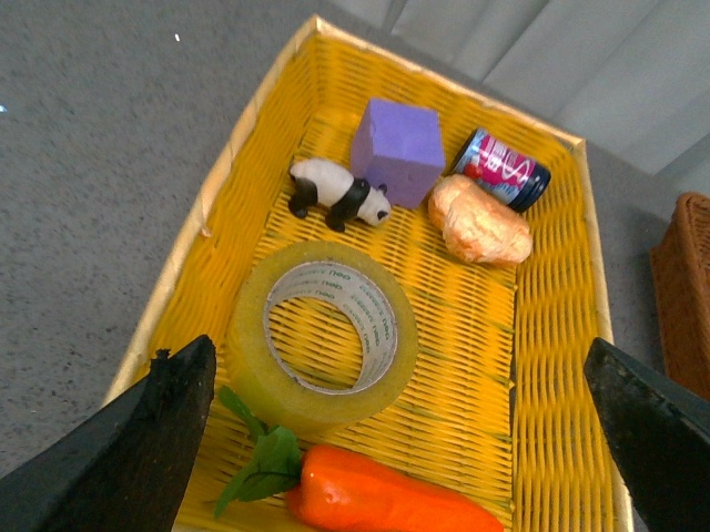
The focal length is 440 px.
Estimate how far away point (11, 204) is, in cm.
27.7
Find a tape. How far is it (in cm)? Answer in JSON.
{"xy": [328, 272], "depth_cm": 27.6}
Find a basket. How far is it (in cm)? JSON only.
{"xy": [538, 468], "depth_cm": 29.1}
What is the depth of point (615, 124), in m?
0.532
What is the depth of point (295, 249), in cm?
26.3
